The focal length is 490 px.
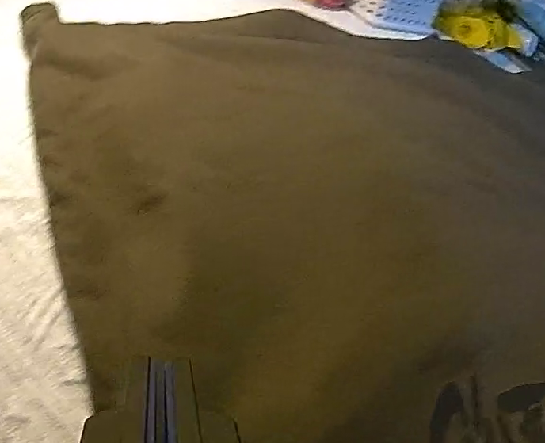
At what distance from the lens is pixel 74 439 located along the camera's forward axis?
0.126 metres

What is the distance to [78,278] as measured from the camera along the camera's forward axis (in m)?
0.161

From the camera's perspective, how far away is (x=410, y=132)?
1.025 ft

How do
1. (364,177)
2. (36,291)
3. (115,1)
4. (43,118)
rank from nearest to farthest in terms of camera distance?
(36,291), (43,118), (364,177), (115,1)

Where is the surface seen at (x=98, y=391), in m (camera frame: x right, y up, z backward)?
(-0.053, -0.053, -0.139)

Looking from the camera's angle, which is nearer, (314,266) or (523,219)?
(314,266)

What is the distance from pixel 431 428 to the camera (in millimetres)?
162

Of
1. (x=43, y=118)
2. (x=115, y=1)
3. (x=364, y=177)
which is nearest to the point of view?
(x=43, y=118)

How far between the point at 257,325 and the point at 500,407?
11.4cm

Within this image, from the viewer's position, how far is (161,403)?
9.6cm

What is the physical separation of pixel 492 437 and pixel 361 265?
9.2 centimetres

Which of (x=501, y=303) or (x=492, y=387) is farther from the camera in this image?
(x=501, y=303)

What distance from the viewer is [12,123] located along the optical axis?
21.0 cm

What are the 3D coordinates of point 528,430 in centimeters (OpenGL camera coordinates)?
(11.6, -8.5, -17.6)

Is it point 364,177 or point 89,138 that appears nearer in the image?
point 89,138

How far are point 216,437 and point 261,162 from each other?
0.151 meters

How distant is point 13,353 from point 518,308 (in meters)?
0.231

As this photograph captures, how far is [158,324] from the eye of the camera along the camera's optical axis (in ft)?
0.499

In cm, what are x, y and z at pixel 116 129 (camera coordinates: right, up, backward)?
(-6.9, 4.3, -21.0)

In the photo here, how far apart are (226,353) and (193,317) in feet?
0.055

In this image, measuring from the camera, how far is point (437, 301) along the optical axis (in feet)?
0.684

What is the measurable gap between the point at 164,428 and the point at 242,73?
23.9cm

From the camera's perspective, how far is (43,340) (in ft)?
0.472
